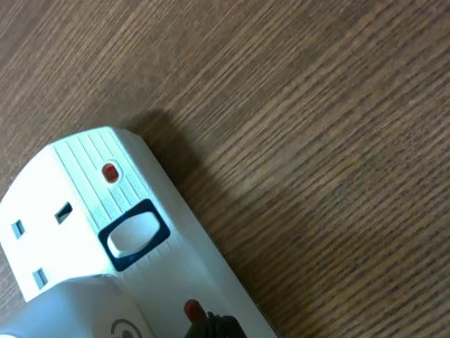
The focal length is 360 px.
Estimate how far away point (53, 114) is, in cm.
16.8
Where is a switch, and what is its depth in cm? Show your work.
Pixel: (133, 233)
Opposite edges: (109, 250), (156, 219)
Size in the image = sqrt((156 - 109)**2 + (250 - 219)**2) = 56 px
Real size ~ 1.8 cm
Depth = focal length * real size / size in the image = 360 * 1.8 / 56 = 11.6 cm
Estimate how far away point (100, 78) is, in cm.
15.6
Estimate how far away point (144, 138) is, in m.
0.142
